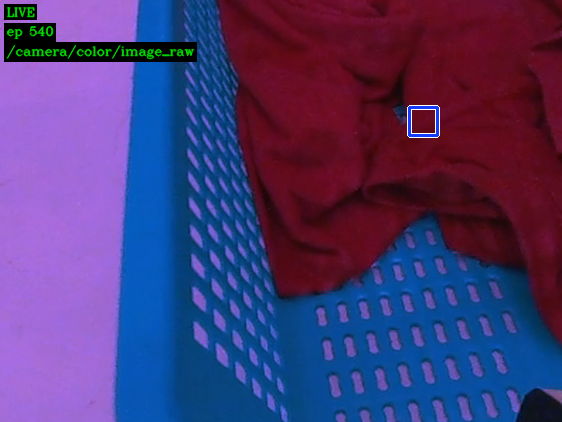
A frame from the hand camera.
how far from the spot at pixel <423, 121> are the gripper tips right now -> 19.3cm
